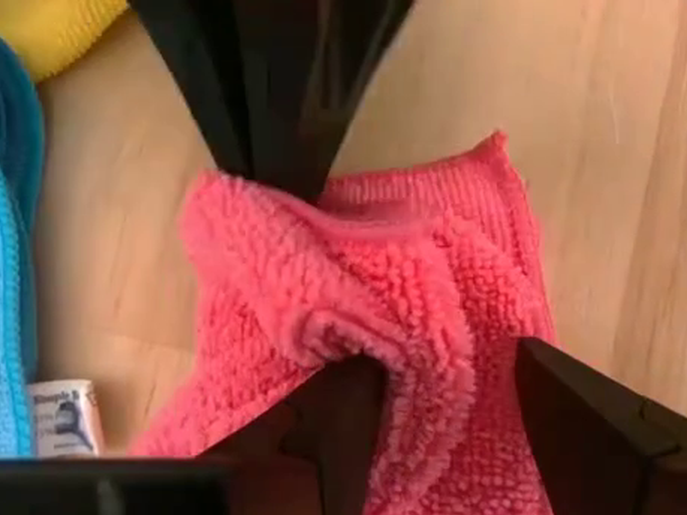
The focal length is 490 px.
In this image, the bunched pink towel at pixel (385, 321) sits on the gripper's left.
